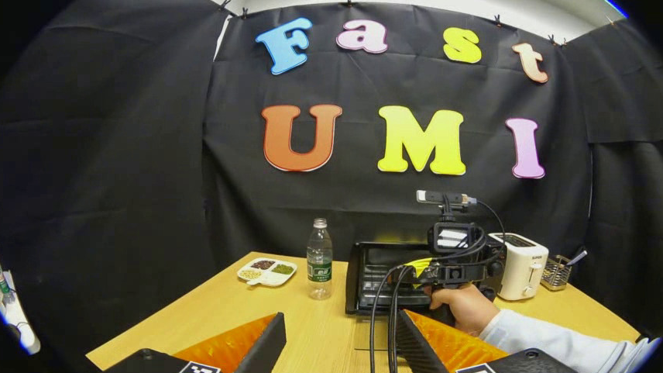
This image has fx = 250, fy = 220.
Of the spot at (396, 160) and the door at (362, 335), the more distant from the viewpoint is the spot at (396, 160).
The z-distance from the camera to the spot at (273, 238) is 88.9 cm.
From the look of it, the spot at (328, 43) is 87.1 cm from the camera.
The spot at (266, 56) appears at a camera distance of 89.1 cm.
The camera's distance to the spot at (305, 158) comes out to 88.0 cm.
